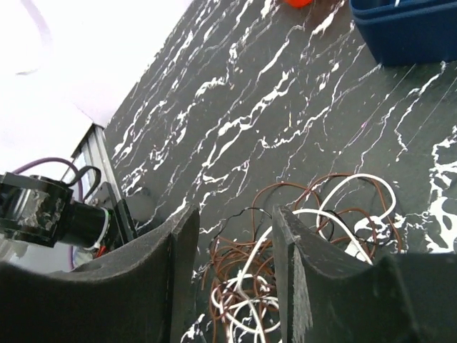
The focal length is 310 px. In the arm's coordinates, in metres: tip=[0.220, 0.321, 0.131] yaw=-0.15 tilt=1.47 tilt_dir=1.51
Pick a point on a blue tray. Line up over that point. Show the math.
Blue tray: at (422, 31)
Going straight down, the gripper lands at: (338, 263)
Error right in the picture ~ 0.106 m
Error up in the picture ~ 0.134 m
Picture right, in the arm's axes = (cos(yaw), sin(yaw)) = (cos(-0.15), sin(-0.15)) = (0.989, -0.149)
Picture up, in the arm's axes = (-sin(yaw), cos(yaw)) = (0.149, 0.989)
Move = error right * picture right + error up * picture up = 0.106 * (0.989, -0.149) + 0.134 * (0.149, 0.989) = (0.125, 0.117) m
New position = tip + move = (0.220, 0.321) + (0.125, 0.117) = (0.345, 0.438) m
Length of the move = sqrt(0.125**2 + 0.117**2) = 0.171 m
Lined up before the move (within 0.02 m)? 0.171 >= 0.02, so no
